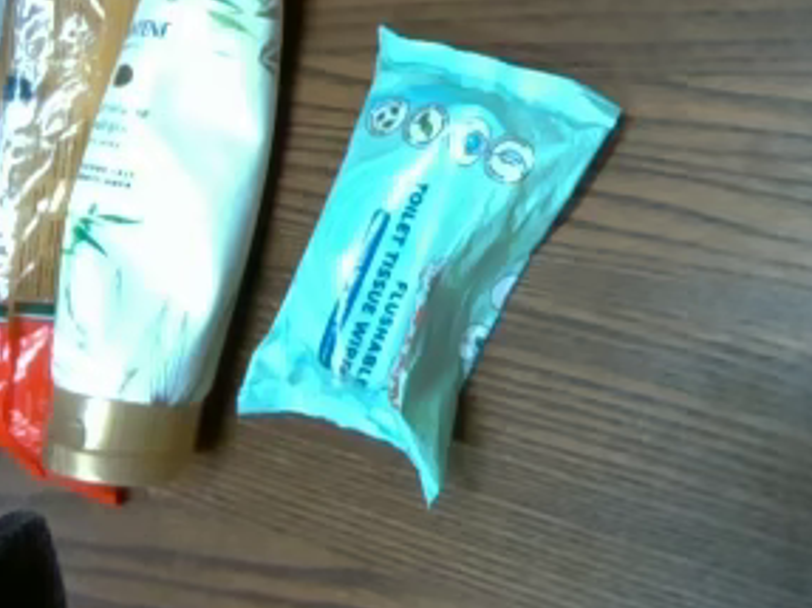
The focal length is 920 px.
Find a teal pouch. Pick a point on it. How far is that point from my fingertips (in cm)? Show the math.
Where the fingertips would meet: pixel (495, 564), depth ≈ 9.5 cm
Teal pouch: pixel (485, 131), depth ≈ 26.1 cm
Forward = object depth - fingertip depth = 26.1 - 9.5 = 16.6 cm
Right of the fingertips ≈ -0.3 cm
Down from the fingertips ≈ -6.2 cm
Total distance = sqrt(forward^2 + right^2 + down^2) = sqrt(16.6^2 + (-0.3)^2 + (-6.2)^2) = 17.7 cm
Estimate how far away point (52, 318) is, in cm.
31.8
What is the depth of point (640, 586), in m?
0.26
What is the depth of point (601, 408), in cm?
26.6
